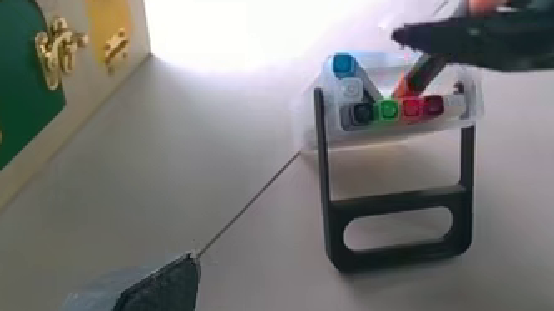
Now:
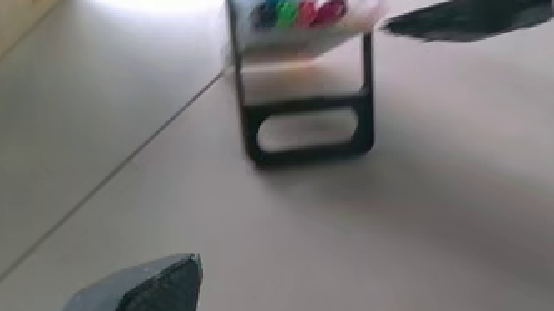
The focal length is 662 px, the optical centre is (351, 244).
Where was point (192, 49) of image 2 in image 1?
[272, 123]
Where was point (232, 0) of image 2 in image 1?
[320, 91]
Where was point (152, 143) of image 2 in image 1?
[227, 234]
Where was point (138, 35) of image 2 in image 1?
[215, 107]
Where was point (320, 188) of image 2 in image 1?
[408, 292]
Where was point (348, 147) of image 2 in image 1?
[441, 246]
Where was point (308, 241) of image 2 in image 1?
out of view
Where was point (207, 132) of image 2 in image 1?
[285, 221]
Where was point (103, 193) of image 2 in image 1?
hidden
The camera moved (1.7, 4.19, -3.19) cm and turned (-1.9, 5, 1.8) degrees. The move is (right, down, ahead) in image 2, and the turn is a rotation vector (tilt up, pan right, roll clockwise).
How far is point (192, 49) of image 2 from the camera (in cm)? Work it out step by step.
In image 1: (272, 123)
Lens distortion: small
Without the rotation = (272, 123) rotated by (1.9, -5, -1.8) degrees = (208, 102)
Shift in y = 102 - 49 = 53 px
Pixels from centre = 102 - 244 = -142 px
Depth = (focal length * move down - pixels from centre * move ahead) / shift = (662 * 4.19 - (-142) * (-3.19)) / 53 = (2773.78 - 452.98) / 53 = 2320.8 / 53 = 43.8 cm
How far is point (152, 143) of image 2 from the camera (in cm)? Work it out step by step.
In image 1: (227, 234)
Lens distortion: small
Without the rotation = (227, 234) rotated by (1.9, -5, -1.8) degrees = (165, 216)
Shift in y = 216 - 143 = 73 px
Pixels from centre = 216 - 244 = -28 px
Depth = (focal length * move down - pixels from centre * move ahead) / shift = (662 * 4.19 - (-28) * (-3.19)) / 73 = (2773.78 - 89.32) / 73 = 2684.46 / 73 = 36.8 cm
